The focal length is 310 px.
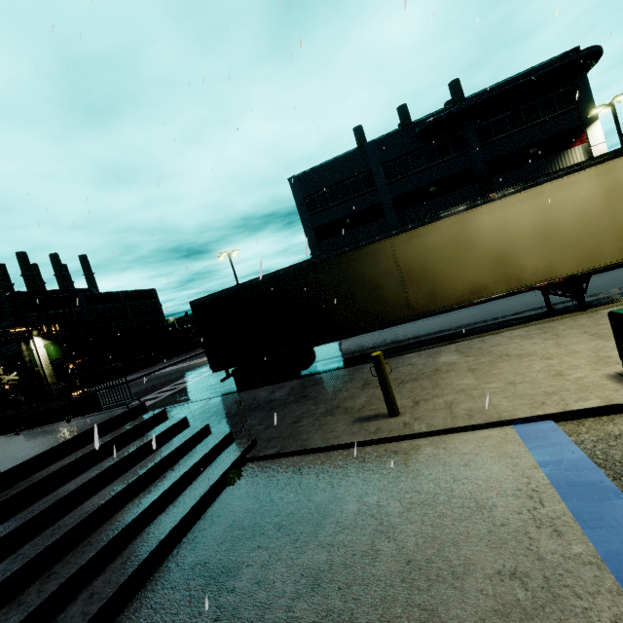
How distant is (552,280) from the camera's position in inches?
328

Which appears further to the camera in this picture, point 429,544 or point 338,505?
point 338,505

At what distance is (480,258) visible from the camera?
28.8 feet

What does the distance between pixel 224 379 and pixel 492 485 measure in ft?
33.7

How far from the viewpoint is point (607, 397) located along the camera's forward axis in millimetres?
4258

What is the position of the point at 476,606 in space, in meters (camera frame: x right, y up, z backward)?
(1.24, -2.22, -2.34)

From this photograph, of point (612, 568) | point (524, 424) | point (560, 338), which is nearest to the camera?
point (612, 568)

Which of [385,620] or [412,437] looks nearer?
[385,620]

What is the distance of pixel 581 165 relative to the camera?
7848 mm

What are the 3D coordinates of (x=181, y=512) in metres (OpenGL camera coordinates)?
(-1.84, -2.85, -4.42)

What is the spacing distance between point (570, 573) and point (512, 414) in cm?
246

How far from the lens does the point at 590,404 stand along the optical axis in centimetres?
423

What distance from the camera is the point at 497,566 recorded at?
8.49 feet

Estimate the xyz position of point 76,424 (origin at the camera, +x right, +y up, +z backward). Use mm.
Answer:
(-5082, -2452, -6734)

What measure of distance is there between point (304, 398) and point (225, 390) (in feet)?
22.4

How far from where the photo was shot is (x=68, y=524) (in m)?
4.05

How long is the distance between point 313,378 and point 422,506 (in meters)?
6.89

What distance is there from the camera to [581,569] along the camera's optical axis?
2369 millimetres

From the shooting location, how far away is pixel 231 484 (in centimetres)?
508

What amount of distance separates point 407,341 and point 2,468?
11774 mm

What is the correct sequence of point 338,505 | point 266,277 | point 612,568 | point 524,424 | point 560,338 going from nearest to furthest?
point 612,568, point 338,505, point 524,424, point 560,338, point 266,277

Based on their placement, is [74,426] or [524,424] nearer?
[524,424]

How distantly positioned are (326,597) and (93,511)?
3.41 m
